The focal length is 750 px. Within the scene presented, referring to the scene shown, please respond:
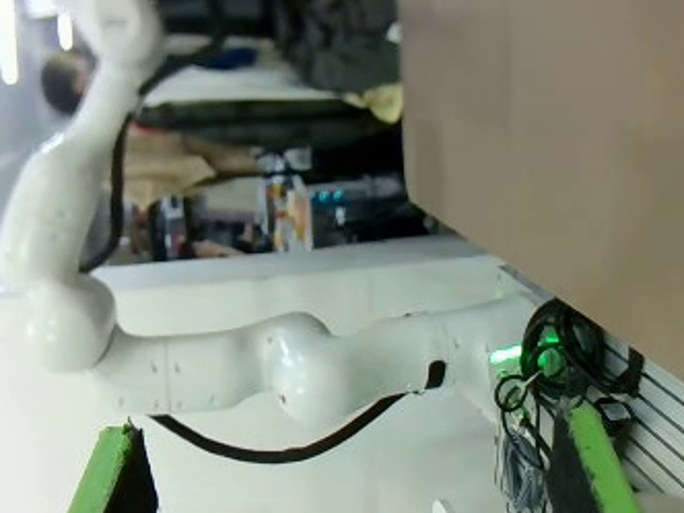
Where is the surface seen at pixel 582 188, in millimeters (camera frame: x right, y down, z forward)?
(215, -59, 649)

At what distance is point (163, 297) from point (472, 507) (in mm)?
809

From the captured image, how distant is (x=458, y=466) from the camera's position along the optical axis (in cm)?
182.4

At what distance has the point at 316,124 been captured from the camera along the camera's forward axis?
5.325ft

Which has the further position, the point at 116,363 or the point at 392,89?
the point at 392,89

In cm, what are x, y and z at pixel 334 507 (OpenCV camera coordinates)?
(-1.6, 62.3, 179.8)

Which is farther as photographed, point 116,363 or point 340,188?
point 340,188

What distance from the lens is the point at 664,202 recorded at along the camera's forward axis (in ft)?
1.732

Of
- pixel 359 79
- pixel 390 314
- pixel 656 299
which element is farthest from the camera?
pixel 390 314

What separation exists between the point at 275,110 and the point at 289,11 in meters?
0.217

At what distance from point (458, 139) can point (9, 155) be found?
2.262 metres

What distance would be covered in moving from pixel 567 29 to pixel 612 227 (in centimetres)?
17.9

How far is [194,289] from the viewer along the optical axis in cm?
161.4

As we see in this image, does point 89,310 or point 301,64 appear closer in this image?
point 89,310

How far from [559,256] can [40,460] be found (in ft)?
4.620

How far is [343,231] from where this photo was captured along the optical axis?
6.162 feet

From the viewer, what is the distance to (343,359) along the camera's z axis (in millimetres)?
960

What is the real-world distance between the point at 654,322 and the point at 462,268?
1149mm

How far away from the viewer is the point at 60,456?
5.425 ft

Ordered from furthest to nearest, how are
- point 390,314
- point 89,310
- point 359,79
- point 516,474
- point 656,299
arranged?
point 390,314 > point 359,79 > point 516,474 > point 89,310 > point 656,299

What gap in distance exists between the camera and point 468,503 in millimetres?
1172

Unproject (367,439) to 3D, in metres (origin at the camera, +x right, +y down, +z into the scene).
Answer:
(0.062, 0.437, 1.762)

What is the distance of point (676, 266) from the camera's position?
52.3cm
